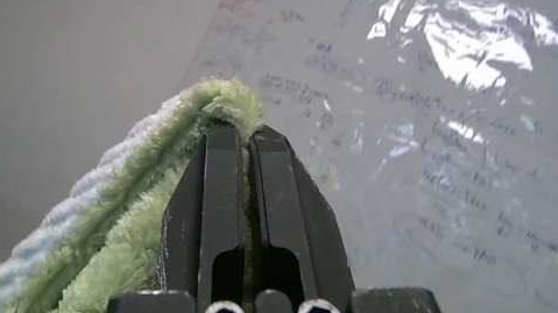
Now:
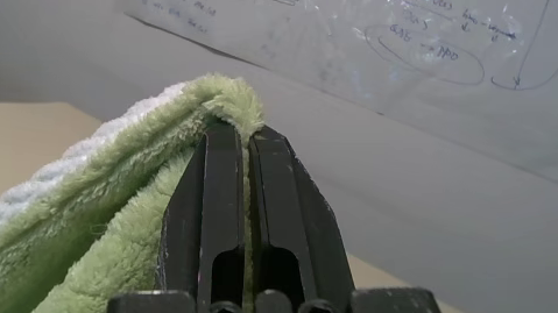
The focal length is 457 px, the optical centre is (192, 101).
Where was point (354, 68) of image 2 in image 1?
[383, 258]
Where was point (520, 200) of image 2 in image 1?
out of view
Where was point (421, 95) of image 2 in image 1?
[456, 300]
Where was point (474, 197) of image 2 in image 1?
out of view
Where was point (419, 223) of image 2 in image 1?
out of view
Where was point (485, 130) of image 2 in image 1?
out of view
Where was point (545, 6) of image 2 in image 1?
out of view
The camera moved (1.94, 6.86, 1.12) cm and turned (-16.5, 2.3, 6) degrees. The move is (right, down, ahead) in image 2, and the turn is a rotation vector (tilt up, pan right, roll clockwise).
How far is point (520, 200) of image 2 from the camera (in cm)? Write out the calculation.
In image 1: out of view, so can't triangulate
Depth by eye ≈ 77.3 cm
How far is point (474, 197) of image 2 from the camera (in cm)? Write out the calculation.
In image 1: out of view, so can't triangulate
Depth by eye ≈ 80.0 cm
